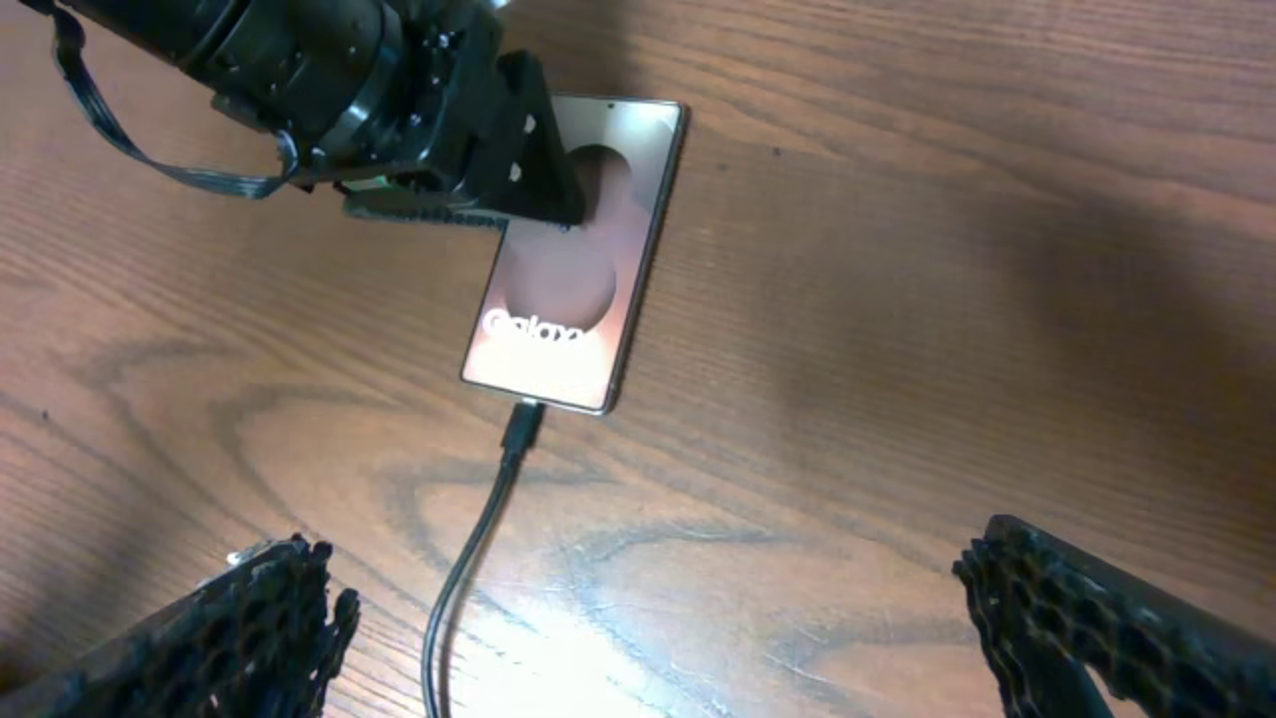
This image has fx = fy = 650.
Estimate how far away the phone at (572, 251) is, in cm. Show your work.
True span ~ 16.1 cm
Endpoints: (535, 397), (612, 98)
Apparent span = sqrt((612 - 535)**2 + (397 - 98)**2) = 309 px
Distance from the camera = focal length * true span / apparent span = 650 * 16.1 / 309 = 33.9 cm
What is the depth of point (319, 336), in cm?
34.0
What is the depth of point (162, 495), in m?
0.334
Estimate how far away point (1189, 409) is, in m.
0.259
